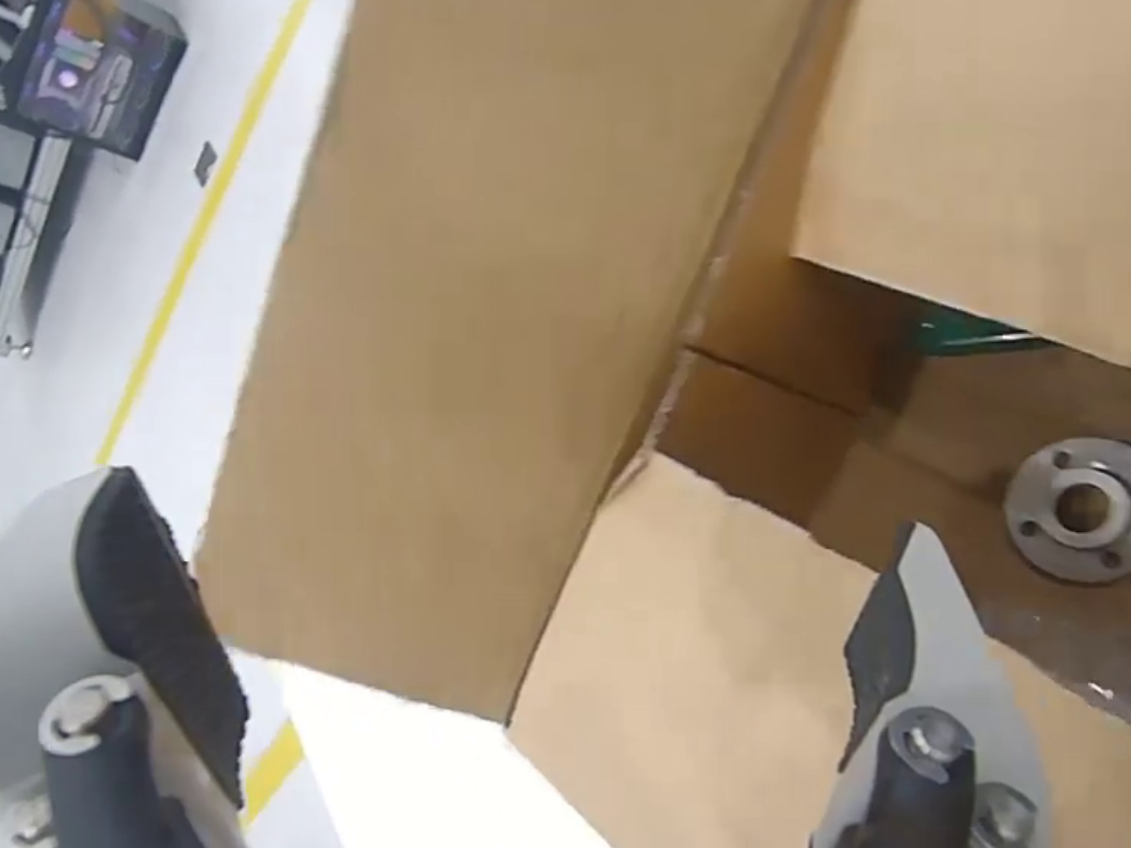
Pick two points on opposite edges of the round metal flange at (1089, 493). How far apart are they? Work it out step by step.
Actual size ≈ 5.8 cm
Opposite edges: (1089, 438), (1089, 583)
Size in the image = 583 - 438 = 145 px
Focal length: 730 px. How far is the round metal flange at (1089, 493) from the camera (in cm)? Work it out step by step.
Depth = focal length × actual size / size in the image = 730 × 5.8 / 145 = 29.2 cm
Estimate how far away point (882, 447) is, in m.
0.34
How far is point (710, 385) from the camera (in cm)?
25.3
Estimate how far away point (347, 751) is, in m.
0.58
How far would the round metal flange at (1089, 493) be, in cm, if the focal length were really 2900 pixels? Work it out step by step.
Depth = focal length × actual size / size in the image = 2900 × 5.8 / 145 = 116.0 cm
